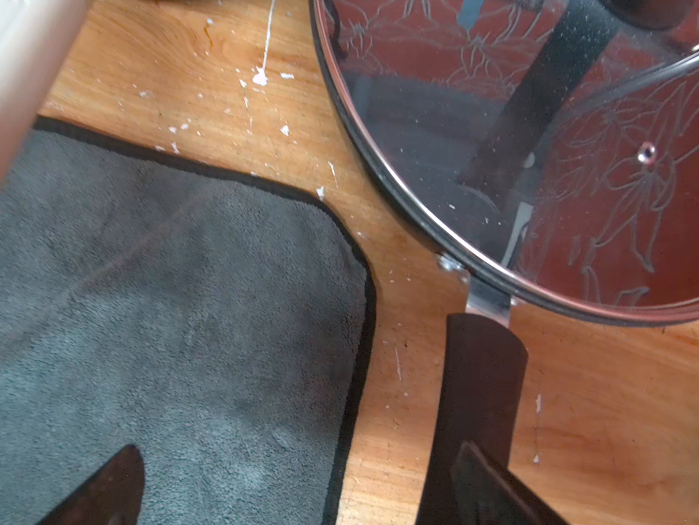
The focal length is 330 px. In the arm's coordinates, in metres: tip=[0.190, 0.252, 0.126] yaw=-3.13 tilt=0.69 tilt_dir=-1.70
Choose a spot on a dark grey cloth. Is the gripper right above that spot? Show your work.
Dark grey cloth: at (149, 312)
Spot straight below the gripper: (284, 403)
Gap right in the image ≈ -0.085 m
Gap up in the image ≈ 0.052 m
Image right, in the arm's axes = (cos(yaw), sin(yaw)) = (cos(-3.13), sin(-3.13)) = (-1.000, -0.012)
Image up, in the arm's axes = (-sin(yaw), cos(yaw)) = (0.012, -1.000)
Move = gap right * image right + gap up * image up = -0.085 * (-1.000, -0.012) + 0.052 * (0.012, -1.000) = (0.086, -0.051) m
Goal = tip + move = (0.190, 0.252) + (0.086, -0.051) = (0.276, 0.201) m
Length of the move = sqrt(0.086^2 + (-0.051)^2) = 0.100 m
Lined up (within 0.02 m)? 0.100 >= 0.02, so no
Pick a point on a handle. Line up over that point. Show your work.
Handle: at (484, 352)
Spot straight below the gripper: (284, 403)
Gap right in the image ≈ 0.078 m
Gap up in the image ≈ 0.030 m
Image right, in the arm's axes = (cos(yaw), sin(yaw)) = (cos(-3.13), sin(-3.13)) = (-1.000, -0.012)
Image up, in the arm's axes = (-sin(yaw), cos(yaw)) = (0.012, -1.000)
Move = gap right * image right + gap up * image up = 0.078 * (-1.000, -0.012) + 0.030 * (0.012, -1.000) = (-0.078, -0.031) m
Goal = tip + move = (0.190, 0.252) + (-0.078, -0.031) = (0.112, 0.221) m
Length of the move = sqrt((-0.078)^2 + (-0.031)^2) = 0.084 m
Lined up to begin with (within 0.02 m)? 0.084 >= 0.02, so no
